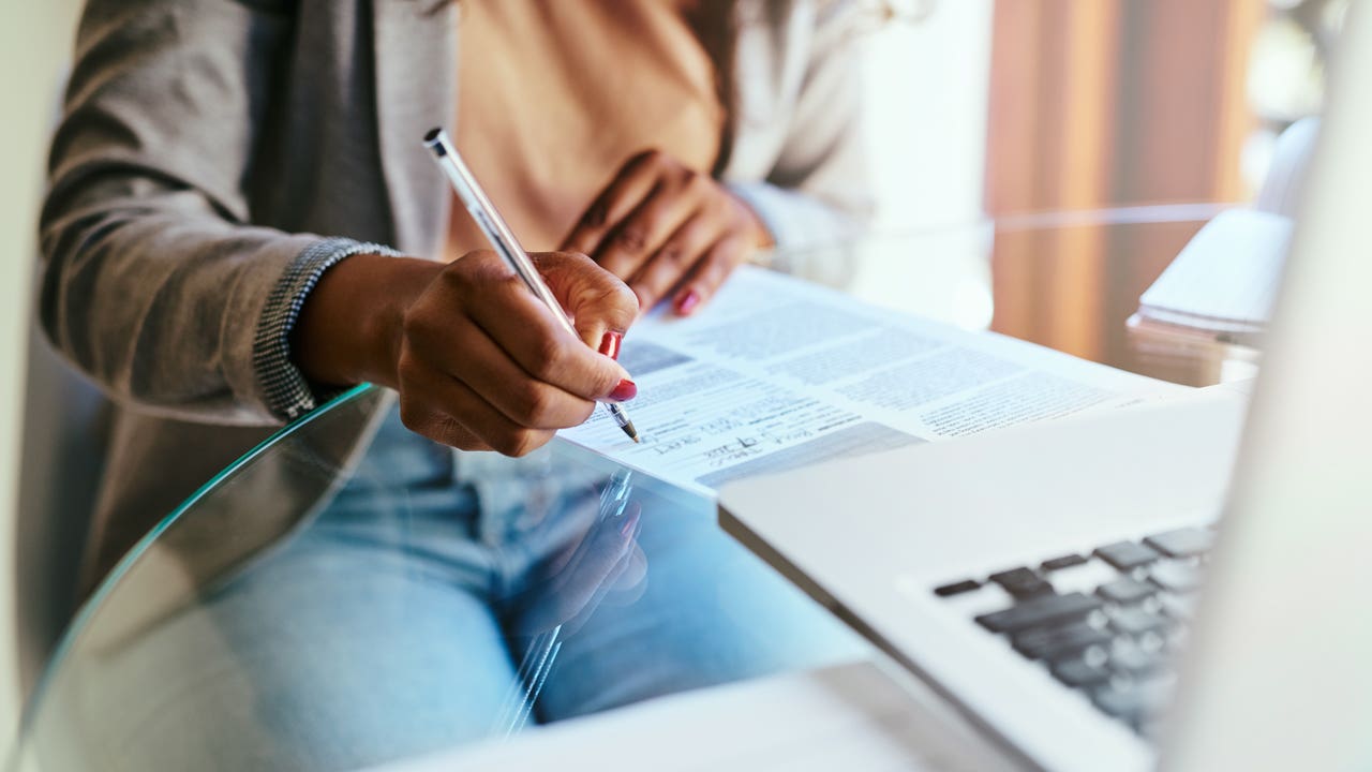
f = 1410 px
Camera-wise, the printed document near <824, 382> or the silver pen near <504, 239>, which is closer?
The silver pen

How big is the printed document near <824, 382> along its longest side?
About 268 mm

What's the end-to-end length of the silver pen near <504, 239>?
About 137 mm

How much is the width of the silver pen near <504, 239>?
About 8 mm

